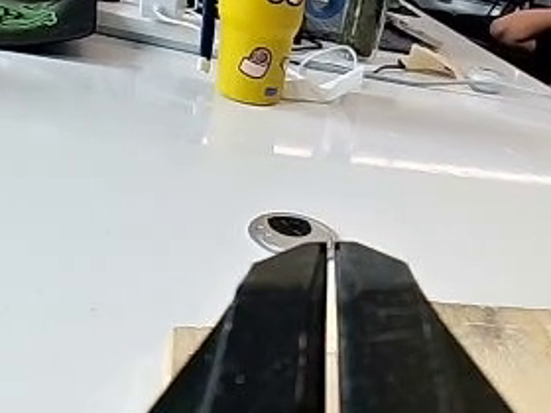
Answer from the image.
<question>Of point (392, 113) and point (481, 301), is the latter farther from the camera? Return a boolean.</question>
<answer>false</answer>
<question>What's the camera's distance to point (71, 309), in cm?</question>
<answer>roughly 27.8 cm</answer>
<question>How far is point (475, 331) from where the picture was taken, in cm?</question>
<answer>roughly 27.1 cm</answer>
<question>What depth does the camera see point (8, 321) at, in cm?</question>
<answer>roughly 26.5 cm</answer>
<question>How far is point (481, 301) located from point (489, 213), in cm?</question>
<answer>roughly 13.5 cm</answer>
<question>Point (489, 213) — depth, in cm?</question>
<answer>roughly 45.6 cm</answer>
